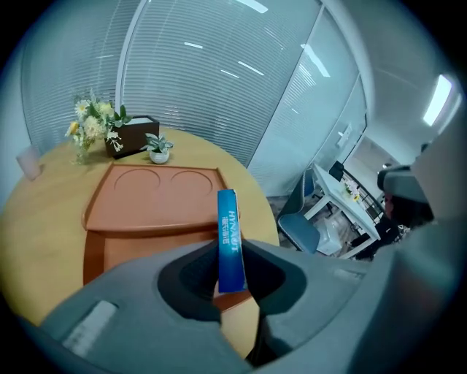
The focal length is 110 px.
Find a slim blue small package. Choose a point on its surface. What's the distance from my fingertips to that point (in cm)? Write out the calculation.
Where the fingertips would meet: pixel (239, 236), depth: about 11.0 cm
Slim blue small package: pixel (229, 245), depth: about 9.8 cm
Forward = object depth - fingertip depth = 9.8 - 11.0 = -1.2 cm
Right of the fingertips: about -1.0 cm
Down from the fingertips: about 0.4 cm
Straight-line distance = sqrt(forward^2 + right^2 + down^2) = sqrt((-1.2)^2 + (-1.0)^2 + 0.4^2) = 1.6 cm
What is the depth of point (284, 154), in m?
1.203
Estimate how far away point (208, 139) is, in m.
0.795
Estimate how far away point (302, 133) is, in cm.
105.8
